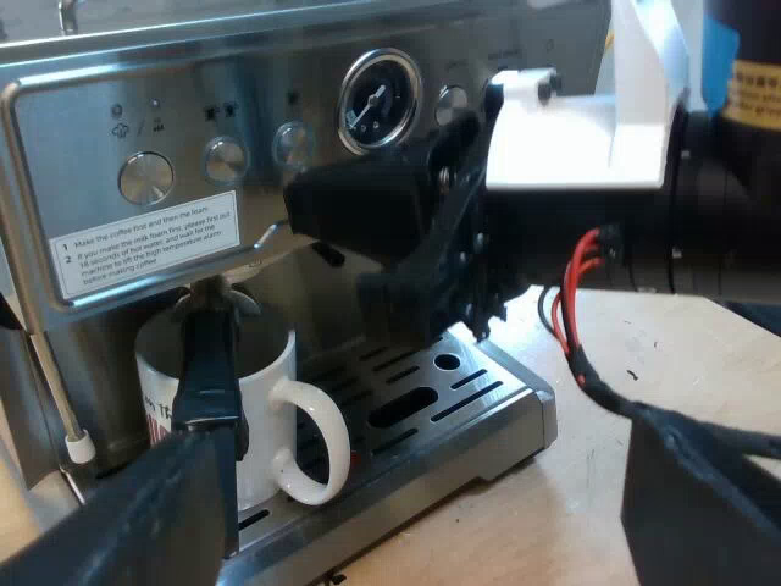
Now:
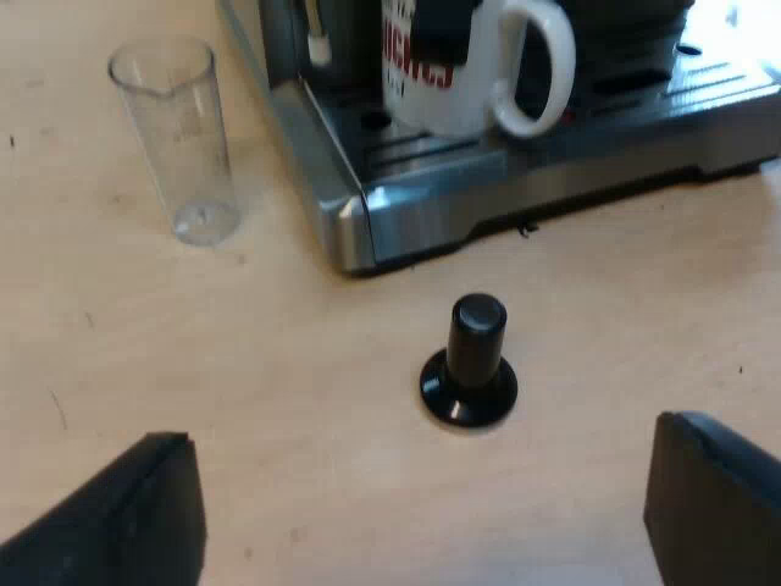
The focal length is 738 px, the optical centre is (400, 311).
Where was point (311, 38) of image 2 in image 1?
[70, 442]
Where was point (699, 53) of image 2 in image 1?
[457, 362]
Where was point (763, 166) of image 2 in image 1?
[536, 457]
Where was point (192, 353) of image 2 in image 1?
out of view
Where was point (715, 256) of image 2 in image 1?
[517, 568]
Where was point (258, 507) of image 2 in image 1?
out of view
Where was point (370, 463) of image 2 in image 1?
out of view
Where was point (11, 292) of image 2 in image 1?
out of view
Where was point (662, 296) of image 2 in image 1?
out of view
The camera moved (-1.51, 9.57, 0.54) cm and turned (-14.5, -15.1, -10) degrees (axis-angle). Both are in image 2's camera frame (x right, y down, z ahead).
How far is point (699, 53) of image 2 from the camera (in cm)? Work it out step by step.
In image 1: (457, 362)
Lens distortion: small
With the camera's turn undone = (457, 362) rotated by (14.5, 15.1, 10) degrees = (670, 199)
Shift in y = 199 - 53 = 146 px
Pixels from centre = 199 - 311 = -112 px
Depth = (focal length · move down - pixels from centre · move ahead) / shift = (738 · 9.57 - (-112) · 0.54) / 146 = (7062.66 - (-60.48)) / 146 = 7123.14 / 146 = 48.8 cm
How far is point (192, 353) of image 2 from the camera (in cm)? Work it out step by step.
In image 1: out of view, so can't triangulate
Depth by eye ≈ 39.3 cm
